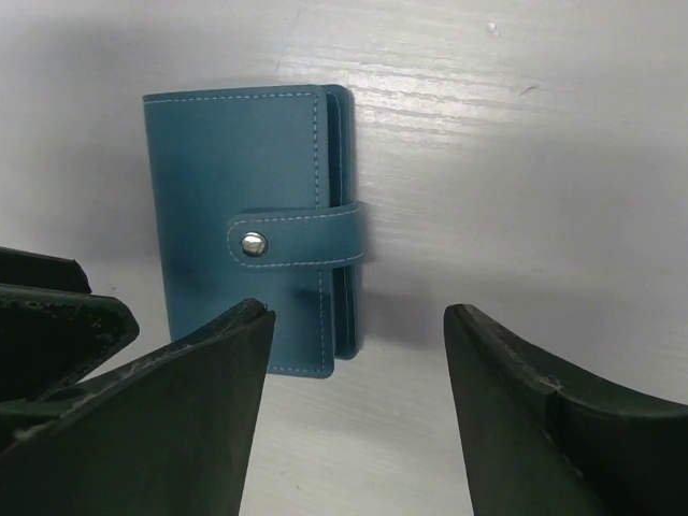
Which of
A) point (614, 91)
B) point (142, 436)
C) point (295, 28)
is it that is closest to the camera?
point (142, 436)

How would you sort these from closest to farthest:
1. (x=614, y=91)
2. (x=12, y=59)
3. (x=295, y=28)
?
(x=614, y=91) < (x=295, y=28) < (x=12, y=59)

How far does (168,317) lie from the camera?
0.191 m

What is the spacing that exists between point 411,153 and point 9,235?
0.196 m

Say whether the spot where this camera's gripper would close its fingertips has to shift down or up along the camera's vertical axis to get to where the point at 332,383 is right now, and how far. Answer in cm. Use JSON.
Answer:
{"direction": "down", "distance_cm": 3.5}

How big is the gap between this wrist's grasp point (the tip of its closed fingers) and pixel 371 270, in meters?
0.034

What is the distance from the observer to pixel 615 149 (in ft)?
0.486

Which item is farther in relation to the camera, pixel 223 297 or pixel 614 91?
pixel 223 297

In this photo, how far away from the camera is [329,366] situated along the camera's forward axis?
175mm

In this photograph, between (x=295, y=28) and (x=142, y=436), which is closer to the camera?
(x=142, y=436)

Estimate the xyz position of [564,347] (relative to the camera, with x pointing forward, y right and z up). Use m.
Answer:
(0.166, 0.081, -0.033)

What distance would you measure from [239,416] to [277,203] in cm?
7.5

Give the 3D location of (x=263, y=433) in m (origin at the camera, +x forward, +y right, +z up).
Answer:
(0.210, -0.036, -0.079)

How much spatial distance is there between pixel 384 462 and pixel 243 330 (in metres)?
0.111

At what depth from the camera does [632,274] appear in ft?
0.508

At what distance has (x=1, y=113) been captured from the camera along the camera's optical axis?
0.699ft

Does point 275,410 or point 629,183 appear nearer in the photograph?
point 629,183

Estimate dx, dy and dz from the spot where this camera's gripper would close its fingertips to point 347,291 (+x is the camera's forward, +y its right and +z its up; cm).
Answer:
(2.4, -0.3, 0.5)

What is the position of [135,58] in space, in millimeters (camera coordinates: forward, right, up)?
(189, -84, 80)

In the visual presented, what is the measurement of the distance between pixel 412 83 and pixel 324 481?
0.170 meters

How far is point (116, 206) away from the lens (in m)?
0.207

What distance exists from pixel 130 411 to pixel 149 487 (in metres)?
0.014

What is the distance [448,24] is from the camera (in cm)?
15.4

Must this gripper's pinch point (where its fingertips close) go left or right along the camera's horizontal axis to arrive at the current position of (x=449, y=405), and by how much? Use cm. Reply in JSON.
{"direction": "right", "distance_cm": 3.8}

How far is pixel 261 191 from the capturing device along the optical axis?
165 mm

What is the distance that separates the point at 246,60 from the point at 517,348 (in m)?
0.143

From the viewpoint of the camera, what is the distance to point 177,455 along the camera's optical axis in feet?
0.262
